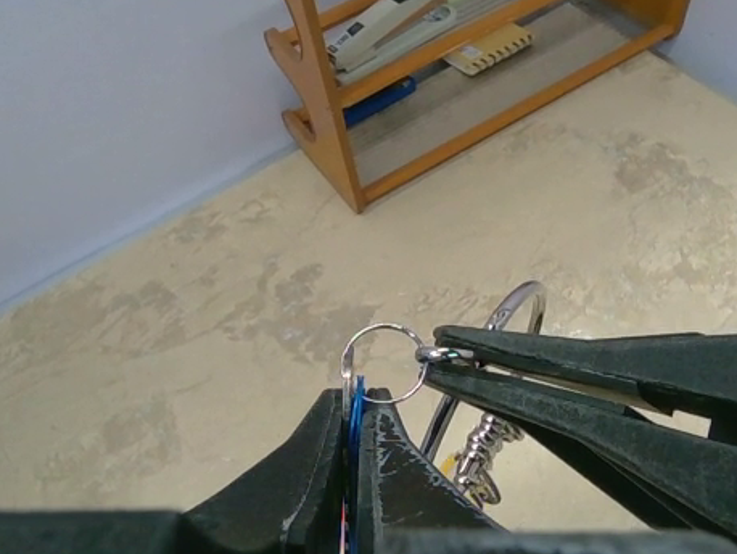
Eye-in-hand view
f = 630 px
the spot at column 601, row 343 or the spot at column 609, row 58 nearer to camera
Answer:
the spot at column 601, row 343
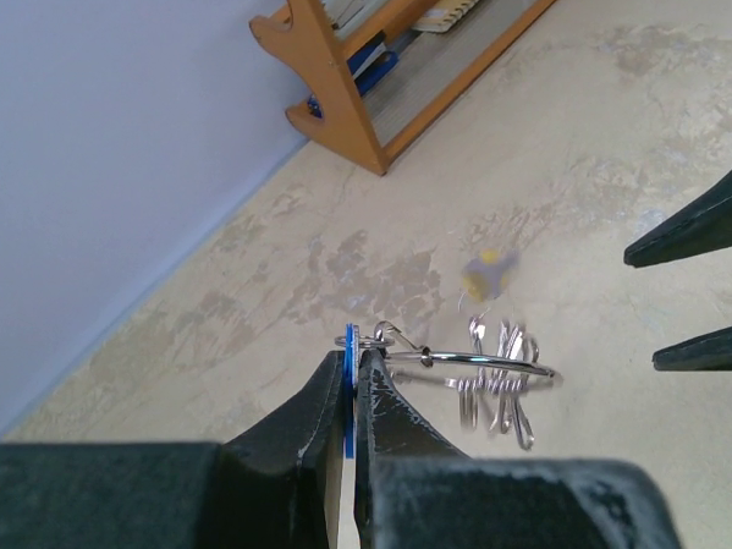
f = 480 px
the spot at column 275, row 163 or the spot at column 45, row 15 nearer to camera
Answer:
the spot at column 45, row 15
